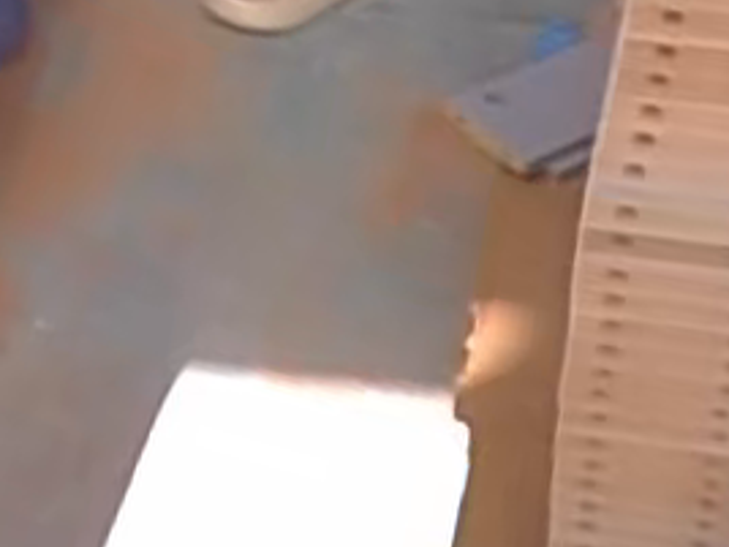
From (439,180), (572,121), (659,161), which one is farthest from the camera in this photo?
(439,180)

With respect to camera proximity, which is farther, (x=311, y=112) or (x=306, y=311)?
(x=311, y=112)

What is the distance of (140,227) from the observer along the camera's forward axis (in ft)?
4.515

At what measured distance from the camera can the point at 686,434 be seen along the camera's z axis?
2.282ft

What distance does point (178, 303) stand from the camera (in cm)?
127.2

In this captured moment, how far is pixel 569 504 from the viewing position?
0.731 m

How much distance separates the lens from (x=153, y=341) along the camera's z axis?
1222mm

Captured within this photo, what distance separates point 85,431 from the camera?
1.177 meters

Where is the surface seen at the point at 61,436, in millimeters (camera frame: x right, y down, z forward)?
(-198, 107, 1183)

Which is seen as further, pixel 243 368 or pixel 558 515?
pixel 243 368

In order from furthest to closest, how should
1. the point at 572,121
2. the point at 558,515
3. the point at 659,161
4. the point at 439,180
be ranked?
the point at 439,180 → the point at 572,121 → the point at 558,515 → the point at 659,161

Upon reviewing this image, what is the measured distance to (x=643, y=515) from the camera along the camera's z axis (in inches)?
28.52

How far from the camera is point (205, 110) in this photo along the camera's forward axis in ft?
4.807

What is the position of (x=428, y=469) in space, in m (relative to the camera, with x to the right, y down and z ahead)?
(0.041, 0.126, 1.151)

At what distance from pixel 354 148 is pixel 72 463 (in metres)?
0.364

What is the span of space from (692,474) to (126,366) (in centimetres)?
57.5

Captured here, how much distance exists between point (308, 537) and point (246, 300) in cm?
20.0

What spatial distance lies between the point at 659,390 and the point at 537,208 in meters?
0.419

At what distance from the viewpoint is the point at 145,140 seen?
1.448m

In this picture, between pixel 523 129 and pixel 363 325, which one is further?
pixel 363 325

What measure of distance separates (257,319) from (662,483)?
61.3cm

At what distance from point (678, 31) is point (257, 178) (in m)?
0.821

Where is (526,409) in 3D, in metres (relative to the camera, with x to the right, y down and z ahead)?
(0.089, 0.074, 0.977)
